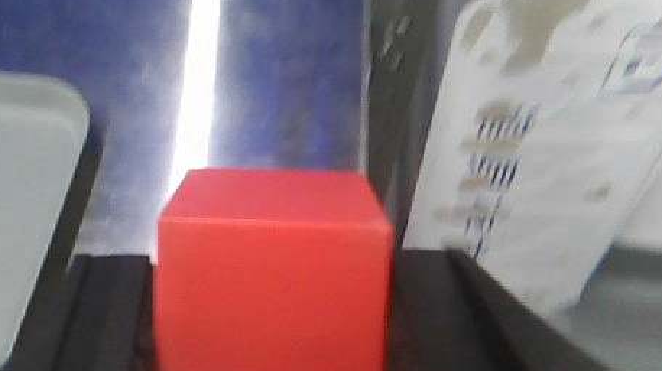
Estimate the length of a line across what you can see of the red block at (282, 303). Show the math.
True span ≈ 3.3 cm
Edges: (155, 296), (384, 309)
Span in pixels = √((384 − 155)² + (309 − 296)²) = 229 px
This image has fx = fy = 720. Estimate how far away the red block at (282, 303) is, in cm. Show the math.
Depth = focal length × true span ÷ span in pixels = 720 × 3.3 ÷ 229 = 10.4 cm
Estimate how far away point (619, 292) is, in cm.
112.9
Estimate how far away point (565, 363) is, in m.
0.08
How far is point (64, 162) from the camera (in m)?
0.34
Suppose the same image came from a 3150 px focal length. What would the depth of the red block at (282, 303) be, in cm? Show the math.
Depth = focal length × true span ÷ span in pixels = 3150 × 3.3 ÷ 229 = 45.4 cm
